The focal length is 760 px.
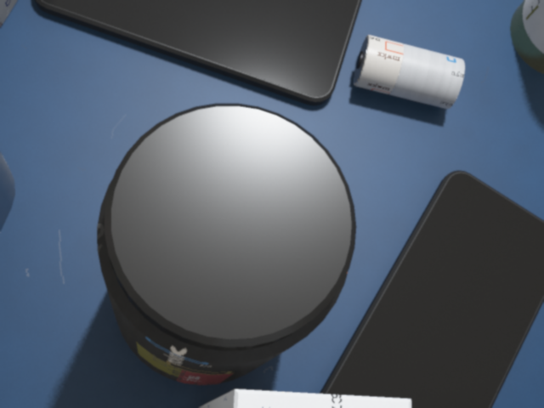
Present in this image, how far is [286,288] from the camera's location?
0.722 feet

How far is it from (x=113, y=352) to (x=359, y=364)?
0.363 ft

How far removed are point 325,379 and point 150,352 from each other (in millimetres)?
110

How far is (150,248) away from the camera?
21.7cm

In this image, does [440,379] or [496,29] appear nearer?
[440,379]

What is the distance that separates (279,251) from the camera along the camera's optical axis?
223 mm

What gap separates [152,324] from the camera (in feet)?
0.735

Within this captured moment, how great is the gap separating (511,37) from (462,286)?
0.147m

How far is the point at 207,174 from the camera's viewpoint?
22.6 centimetres

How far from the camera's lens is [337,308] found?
35.9 centimetres

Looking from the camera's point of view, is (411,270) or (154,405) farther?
(411,270)

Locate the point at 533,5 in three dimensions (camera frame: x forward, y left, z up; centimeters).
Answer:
(39.3, -13.5, 10.2)

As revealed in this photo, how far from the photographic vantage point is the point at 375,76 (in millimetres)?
375

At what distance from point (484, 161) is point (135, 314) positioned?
0.230 metres

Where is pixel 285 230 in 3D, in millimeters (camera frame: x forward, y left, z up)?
(225, -4, -8)

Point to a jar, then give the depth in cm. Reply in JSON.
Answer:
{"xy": [223, 240], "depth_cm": 22.1}

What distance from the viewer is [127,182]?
0.222 m

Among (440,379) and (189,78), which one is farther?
(189,78)
